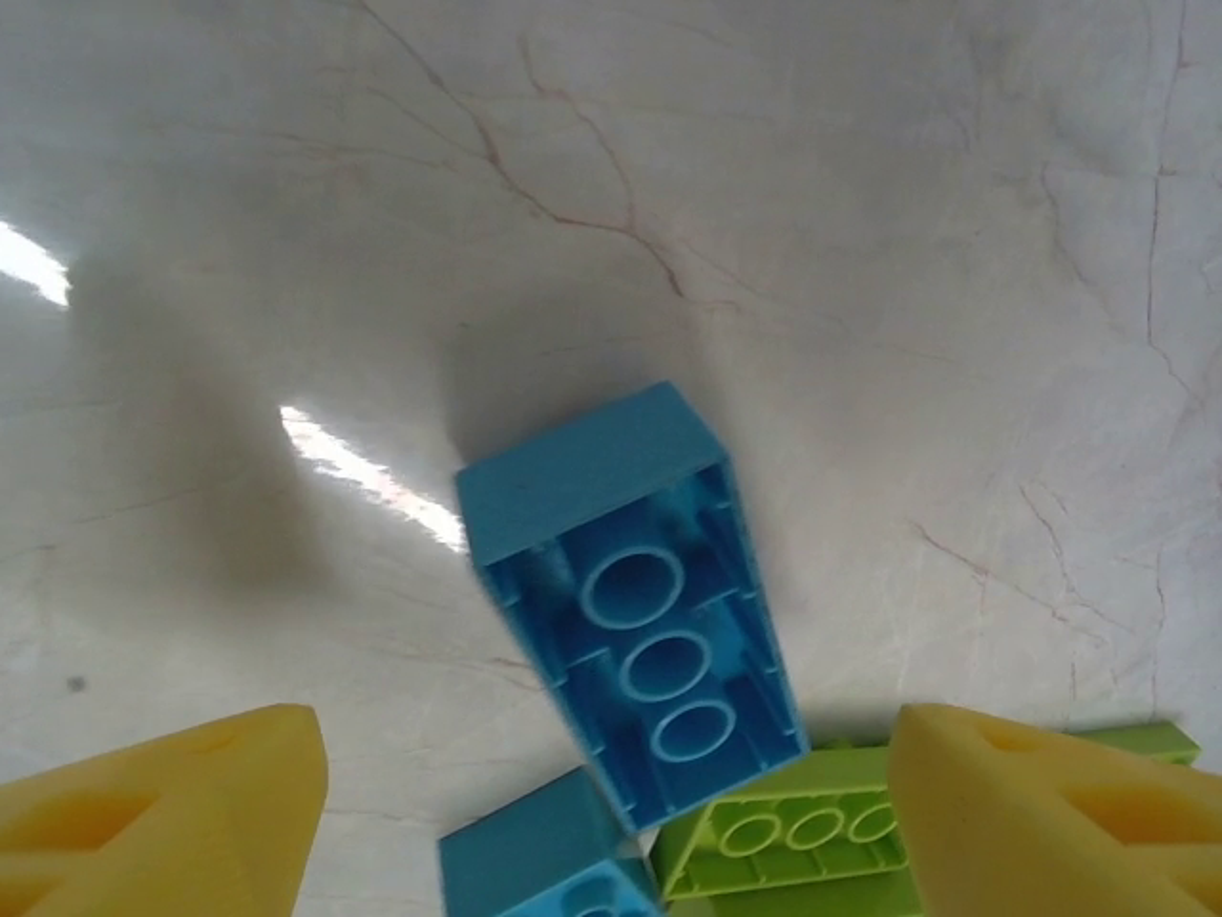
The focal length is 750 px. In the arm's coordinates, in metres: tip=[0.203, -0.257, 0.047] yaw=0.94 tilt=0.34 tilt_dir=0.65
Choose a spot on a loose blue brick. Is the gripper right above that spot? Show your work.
Loose blue brick: pixel (640, 631)
Going straight down, the gripper lands at: (585, 695)
Gap right in the image: about 0.009 m
Gap up in the image: about 0.009 m
Image right, in the arm's axes = (cos(yaw), sin(yaw)) = (cos(0.94), sin(0.94)) = (0.590, 0.808)
Image up, in the arm's axes = (-sin(yaw), cos(yaw)) = (-0.808, 0.590)
Move = gap right * image right + gap up * image up = 0.009 * (0.590, 0.808) + 0.009 * (-0.808, 0.590) = (-0.002, 0.013) m
New position = tip + move = (0.203, -0.257) + (-0.002, 0.013) = (0.201, -0.244) m
Distance to move = sqrt((-0.002)^2 + 0.013^2) = 0.013 m
Lined up (within 0.02 m)? 0.013 < 0.02, so yes
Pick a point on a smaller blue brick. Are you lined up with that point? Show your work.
Smaller blue brick: pixel (545, 860)
Going straight down, the gripper lands at: (585, 695)
Gap right in the image: about -0.006 m
Gap up in the image: about -0.050 m
Image right, in the arm's axes = (cos(yaw), sin(yaw)) = (cos(0.94), sin(0.94)) = (0.590, 0.808)
Image up, in the arm's axes = (-sin(yaw), cos(yaw)) = (-0.808, 0.590)
Move = gap right * image right + gap up * image up = -0.006 * (0.590, 0.808) + (-0.050) * (-0.808, 0.590) = (0.037, -0.034) m
New position = tip + move = (0.203, -0.257) + (0.037, -0.034) = (0.240, -0.291) m
Distance to move = sqrt(0.037^2 + (-0.034)^2) = 0.050 m
Lined up (within 0.02 m)? 0.050 >= 0.02, so no
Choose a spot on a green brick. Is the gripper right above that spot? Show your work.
Green brick: pixel (793, 841)
Going straight down, the gripper lands at: (585, 695)
Gap right in the image: about 0.047 m
Gap up in the image: about -0.072 m
Image right, in the arm's axes = (cos(yaw), sin(yaw)) = (cos(0.94), sin(0.94)) = (0.590, 0.808)
Image up, in the arm's axes = (-sin(yaw), cos(yaw)) = (-0.808, 0.590)
Move = gap right * image right + gap up * image up = 0.047 * (0.590, 0.808) + (-0.072) * (-0.808, 0.590) = (0.086, -0.005) m
New position = tip + move = (0.203, -0.257) + (0.086, -0.005) = (0.289, -0.262) m
Distance to move = sqrt(0.086^2 + (-0.005)^2) = 0.086 m
Lined up (within 0.02 m)? 0.086 >= 0.02, so no
